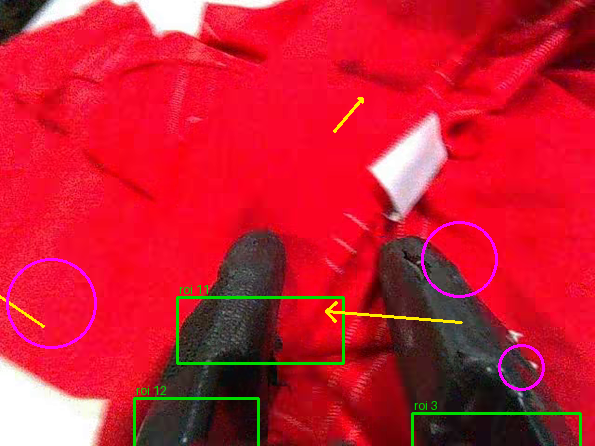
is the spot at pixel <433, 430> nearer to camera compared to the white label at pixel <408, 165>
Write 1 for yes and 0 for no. 1
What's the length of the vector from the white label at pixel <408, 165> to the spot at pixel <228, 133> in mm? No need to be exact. 59mm.
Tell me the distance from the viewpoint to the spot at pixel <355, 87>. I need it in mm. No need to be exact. 121mm.
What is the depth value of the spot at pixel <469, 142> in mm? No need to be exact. 115mm.
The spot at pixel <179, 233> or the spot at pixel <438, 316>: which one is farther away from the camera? The spot at pixel <179, 233>.
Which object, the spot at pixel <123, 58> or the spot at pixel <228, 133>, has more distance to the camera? The spot at pixel <123, 58>.
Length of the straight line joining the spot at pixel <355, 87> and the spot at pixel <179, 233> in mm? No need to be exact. 74mm.
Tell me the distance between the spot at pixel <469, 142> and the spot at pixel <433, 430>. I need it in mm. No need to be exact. 85mm.
